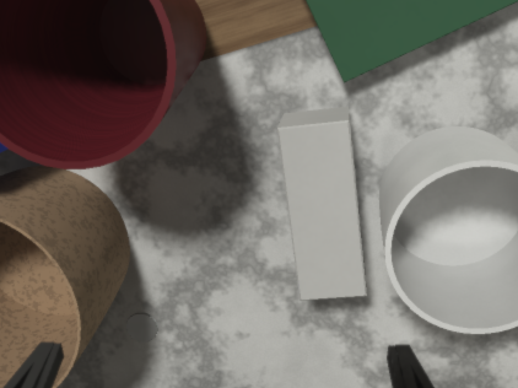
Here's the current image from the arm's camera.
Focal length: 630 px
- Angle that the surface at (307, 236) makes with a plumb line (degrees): 90°
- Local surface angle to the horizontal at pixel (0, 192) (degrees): 88°
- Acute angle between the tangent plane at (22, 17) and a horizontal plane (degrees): 83°
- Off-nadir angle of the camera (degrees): 20°
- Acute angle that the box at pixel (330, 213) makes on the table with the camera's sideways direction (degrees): 82°
